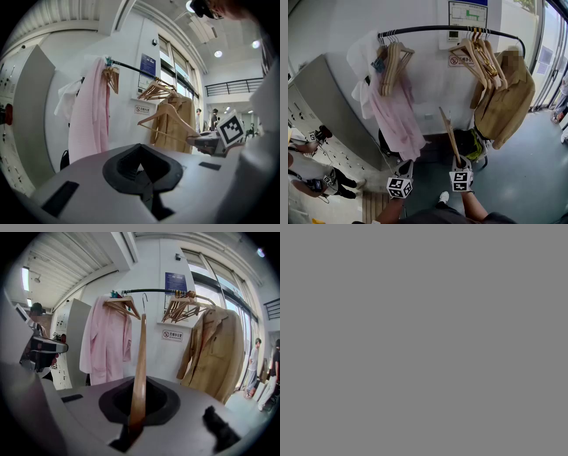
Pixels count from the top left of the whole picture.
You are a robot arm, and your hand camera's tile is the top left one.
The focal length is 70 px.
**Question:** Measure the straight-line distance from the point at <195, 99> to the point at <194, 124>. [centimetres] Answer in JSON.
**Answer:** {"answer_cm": 367.6}

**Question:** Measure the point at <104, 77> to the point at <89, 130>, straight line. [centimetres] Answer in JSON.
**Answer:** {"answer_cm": 28.7}

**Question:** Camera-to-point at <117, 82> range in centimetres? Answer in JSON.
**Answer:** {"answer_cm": 55.7}

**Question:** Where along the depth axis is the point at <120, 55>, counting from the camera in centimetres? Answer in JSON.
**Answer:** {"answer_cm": 76.6}

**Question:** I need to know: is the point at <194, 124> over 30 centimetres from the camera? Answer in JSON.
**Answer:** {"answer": true}

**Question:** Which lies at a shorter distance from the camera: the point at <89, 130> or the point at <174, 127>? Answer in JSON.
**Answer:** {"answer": "point at <89, 130>"}

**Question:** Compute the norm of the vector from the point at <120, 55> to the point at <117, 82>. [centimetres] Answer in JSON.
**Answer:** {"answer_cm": 59.9}

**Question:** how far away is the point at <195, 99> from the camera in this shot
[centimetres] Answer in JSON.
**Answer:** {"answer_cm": 304.6}

